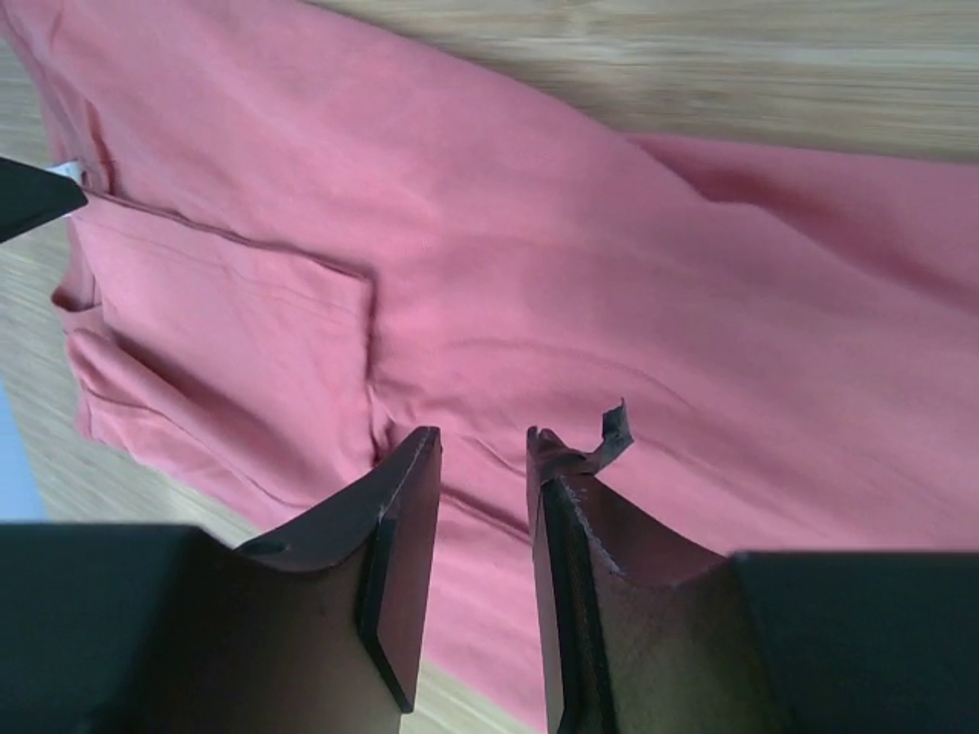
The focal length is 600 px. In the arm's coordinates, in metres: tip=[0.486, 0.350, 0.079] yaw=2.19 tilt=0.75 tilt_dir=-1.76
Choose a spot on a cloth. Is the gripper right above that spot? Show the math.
Cloth: at (348, 237)
Going straight down, the gripper lands at: (568, 376)
Offset right in the picture ≈ -0.089 m
Offset up in the picture ≈ 0.036 m
Picture right, in the arm's axes = (cos(yaw), sin(yaw)) = (cos(2.19), sin(2.19)) = (-0.580, 0.814)
Picture up, in the arm's axes = (-sin(yaw), cos(yaw)) = (-0.814, -0.580)
Move = offset right · picture right + offset up · picture up = -0.089 · (-0.580, 0.814) + 0.036 · (-0.814, -0.580) = (0.022, -0.093) m
New position = tip + move = (0.486, 0.350) + (0.022, -0.093) = (0.508, 0.257) m
Distance to move = √(0.022² + (-0.093)²) = 0.096 m
Lined up (within 0.02 m)? 0.096 ≥ 0.02, so no
